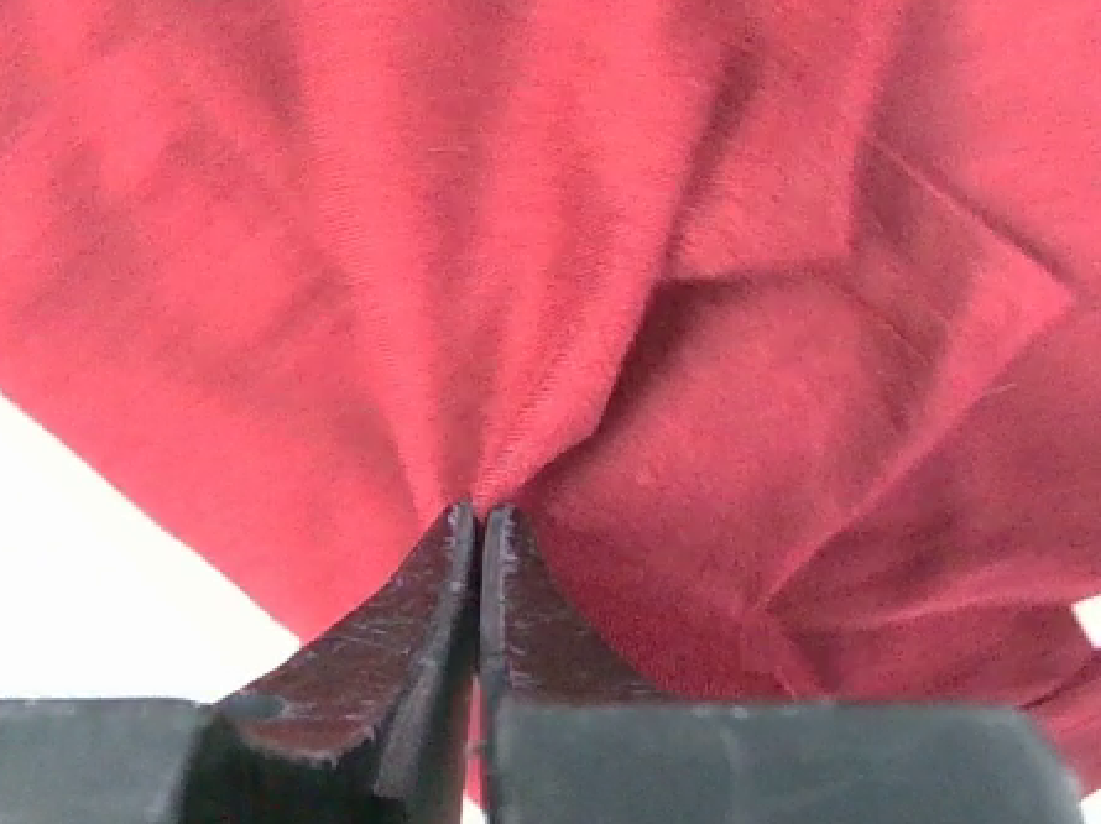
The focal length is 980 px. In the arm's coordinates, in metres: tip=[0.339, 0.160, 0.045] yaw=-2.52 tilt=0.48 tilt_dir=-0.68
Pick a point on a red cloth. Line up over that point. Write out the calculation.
Red cloth: at (775, 201)
Spot straight below the gripper: (501, 474)
Error right in the picture ≈ 0.041 m
Error up in the picture ≈ 0.048 m
Picture right, in the arm's axes = (cos(yaw), sin(yaw)) = (cos(-2.52), sin(-2.52)) = (-0.813, -0.582)
Picture up, in the arm's axes = (-sin(yaw), cos(yaw)) = (0.582, -0.813)
Move = error right × picture right + error up × picture up = 0.041 × (-0.813, -0.582) + 0.048 × (0.582, -0.813) = (-0.005, -0.063) m
New position = tip + move = (0.339, 0.160) + (-0.005, -0.063) = (0.334, 0.097) m
Distance to move = √((-0.005)² + (-0.063)²) = 0.063 m
Lined up to begin with (within 0.02 m)? 0.063 ≥ 0.02, so no
